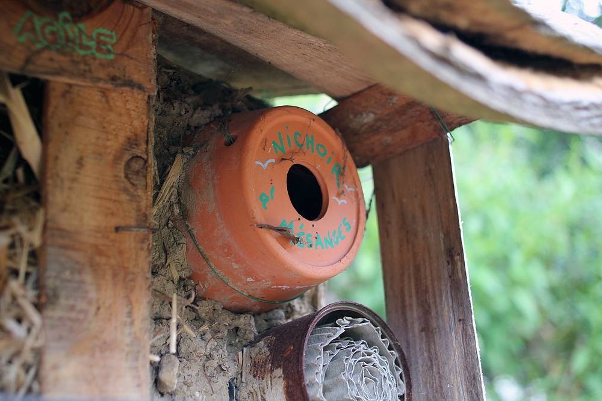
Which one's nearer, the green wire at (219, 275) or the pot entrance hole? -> The green wire.
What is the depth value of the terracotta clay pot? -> 512 mm.
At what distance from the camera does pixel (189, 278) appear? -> 541 mm.
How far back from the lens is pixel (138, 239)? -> 423 mm.
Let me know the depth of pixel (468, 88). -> 385 mm.
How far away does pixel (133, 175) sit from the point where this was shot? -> 431 mm.
